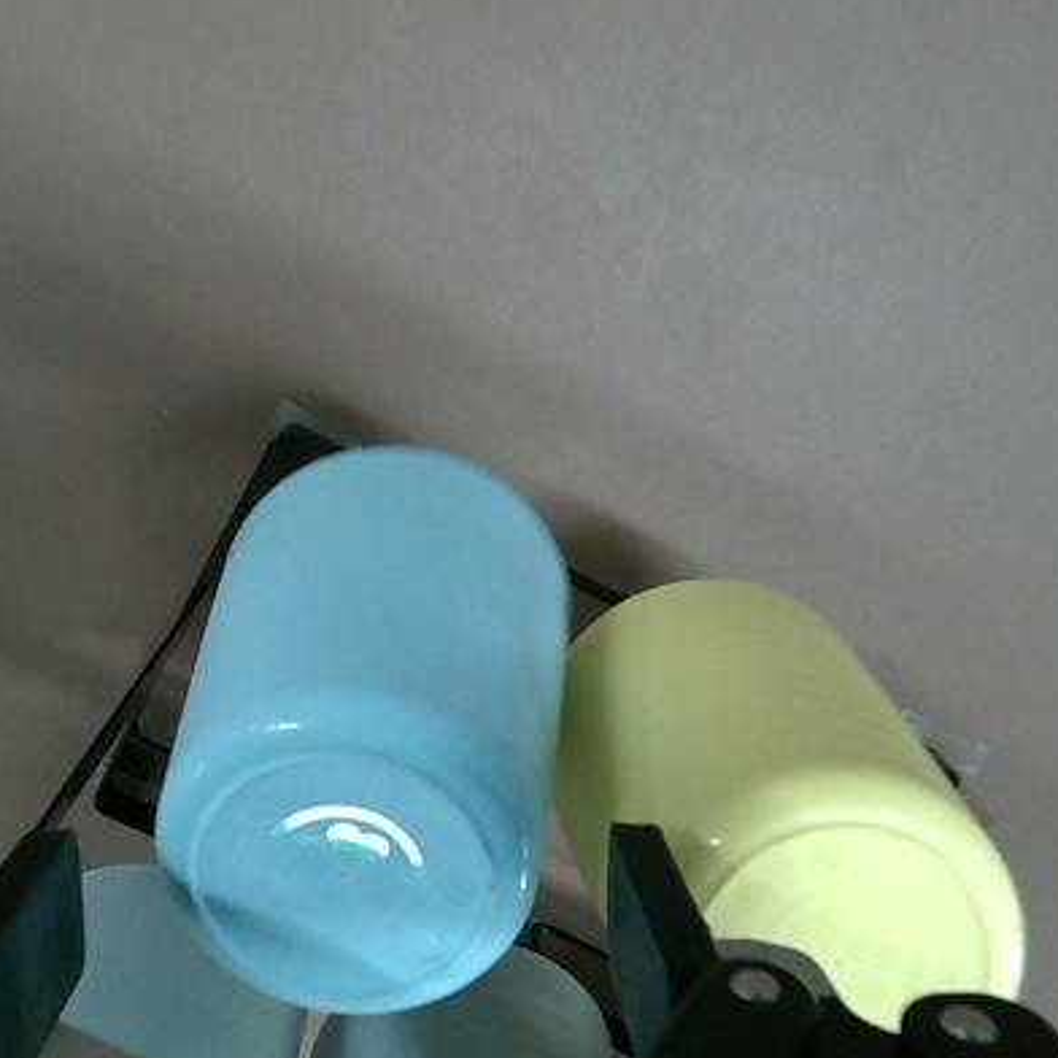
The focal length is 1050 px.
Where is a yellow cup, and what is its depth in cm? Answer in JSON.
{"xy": [724, 721], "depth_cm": 18.5}
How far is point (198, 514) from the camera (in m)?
0.305
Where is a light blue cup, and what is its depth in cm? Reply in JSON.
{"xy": [354, 805], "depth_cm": 15.4}
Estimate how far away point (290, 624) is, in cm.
16.9
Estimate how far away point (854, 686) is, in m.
0.202
